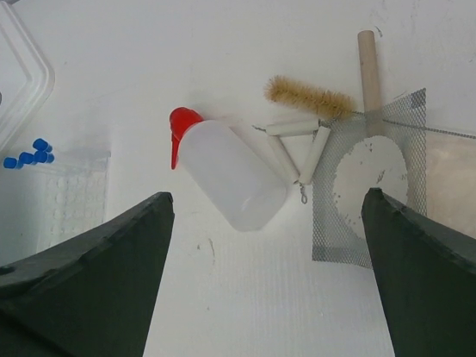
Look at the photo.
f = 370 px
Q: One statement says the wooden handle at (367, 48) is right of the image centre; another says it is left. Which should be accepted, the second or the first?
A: the first
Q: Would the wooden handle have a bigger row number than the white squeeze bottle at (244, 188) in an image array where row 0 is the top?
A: no
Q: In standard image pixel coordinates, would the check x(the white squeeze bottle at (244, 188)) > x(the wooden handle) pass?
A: no
